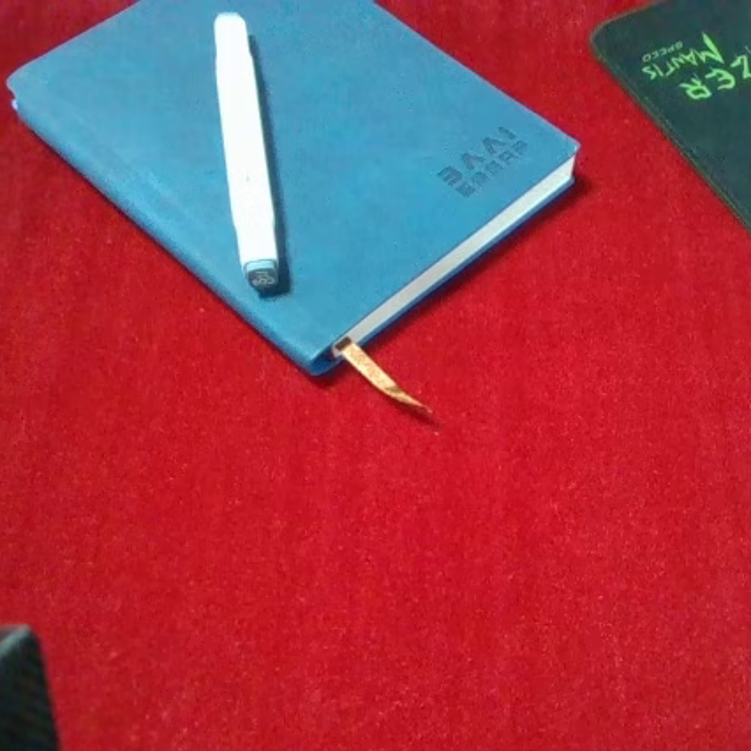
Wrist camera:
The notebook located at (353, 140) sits 36.9cm from the gripper's fingertips.
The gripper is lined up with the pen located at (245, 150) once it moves 8.6cm left and 0.8cm up.
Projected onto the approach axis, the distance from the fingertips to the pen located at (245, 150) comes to 34.9cm.
